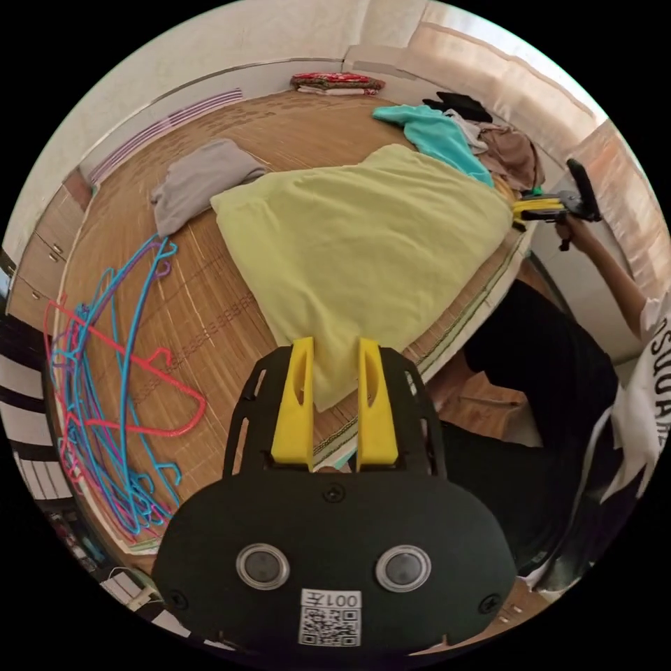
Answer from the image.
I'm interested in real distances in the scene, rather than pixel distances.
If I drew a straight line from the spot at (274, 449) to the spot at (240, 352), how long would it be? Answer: ~16.7 centimetres.
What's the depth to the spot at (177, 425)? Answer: ~17.5 centimetres.
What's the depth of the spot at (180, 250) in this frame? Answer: ~23.6 centimetres.
